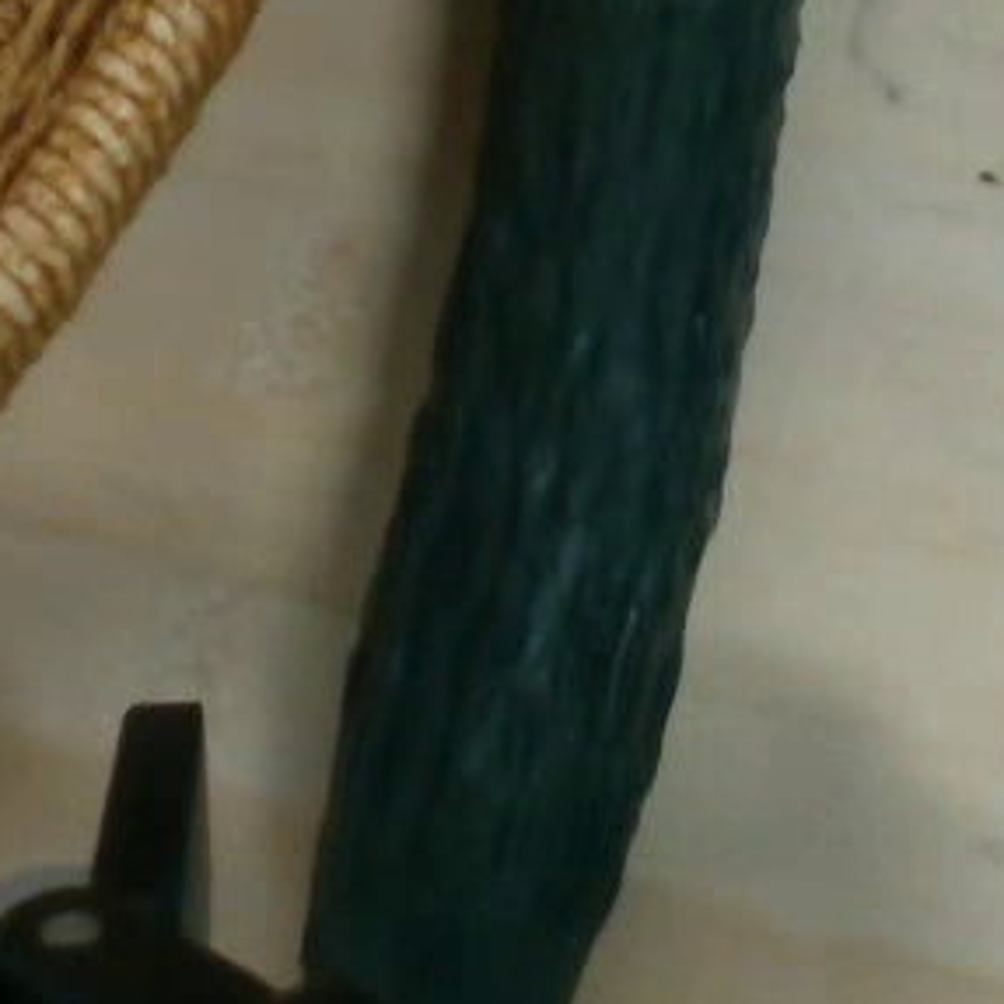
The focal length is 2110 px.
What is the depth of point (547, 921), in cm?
21.6
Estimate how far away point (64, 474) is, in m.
0.261
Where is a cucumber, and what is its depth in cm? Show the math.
Location: (603, 379)
Edge pixels: (441, 329), (736, 389)
Apparent span = √((736 - 441)² + (389 - 329)²) = 301 px
Actual span ≈ 3.3 cm
Depth = focal length × actual span / apparent span = 2110 × 3.3 / 301 = 23.1 cm
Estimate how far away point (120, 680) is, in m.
0.254
